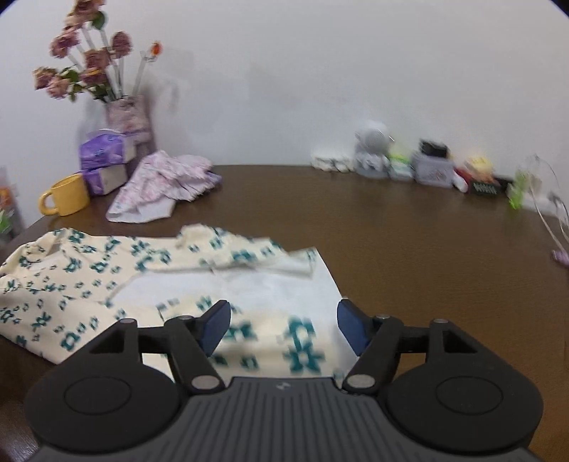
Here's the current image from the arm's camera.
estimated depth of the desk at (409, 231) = 37.7 centimeters.
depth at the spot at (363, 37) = 48.4 centimeters.
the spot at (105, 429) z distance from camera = 3.3 centimeters.
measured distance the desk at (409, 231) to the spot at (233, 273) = 26.8 centimeters.
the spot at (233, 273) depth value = 28.8 centimeters.
